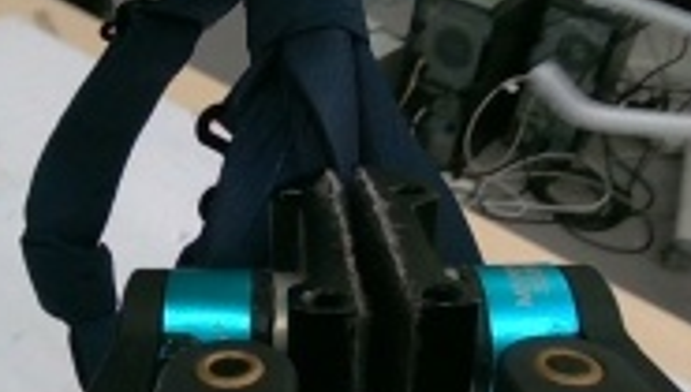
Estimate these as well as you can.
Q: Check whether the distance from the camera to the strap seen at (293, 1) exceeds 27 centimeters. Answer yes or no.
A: no
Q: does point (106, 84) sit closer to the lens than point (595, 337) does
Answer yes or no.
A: no
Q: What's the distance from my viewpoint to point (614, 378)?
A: The depth is 7.0 centimeters.
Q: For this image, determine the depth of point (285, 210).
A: Roughly 10.5 centimeters.
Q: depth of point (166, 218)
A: Roughly 42.3 centimeters.
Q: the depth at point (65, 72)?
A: Looks like 53.0 centimeters.
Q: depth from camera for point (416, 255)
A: It's 8.7 centimeters away.
